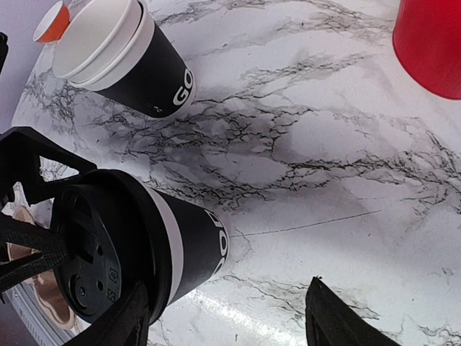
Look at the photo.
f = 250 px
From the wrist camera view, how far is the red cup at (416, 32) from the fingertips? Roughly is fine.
22 centimeters
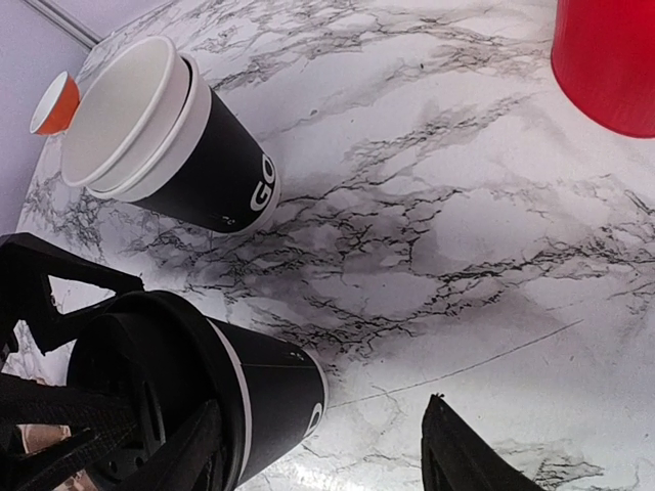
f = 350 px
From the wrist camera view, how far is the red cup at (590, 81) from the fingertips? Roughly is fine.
22 centimeters
